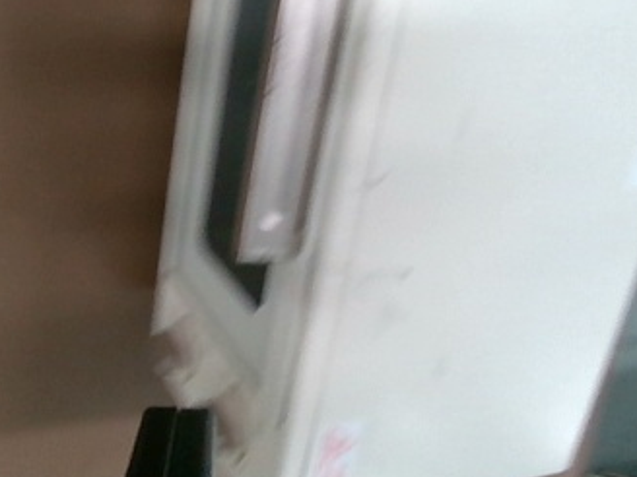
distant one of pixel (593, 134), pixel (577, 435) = pixel (577, 435)
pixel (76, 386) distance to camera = 51.6 cm
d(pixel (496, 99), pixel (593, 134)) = 6.6 cm
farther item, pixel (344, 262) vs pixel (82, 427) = pixel (82, 427)
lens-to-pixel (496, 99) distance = 31.6 cm
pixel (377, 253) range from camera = 31.9 cm
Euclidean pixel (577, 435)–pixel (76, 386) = 32.2 cm
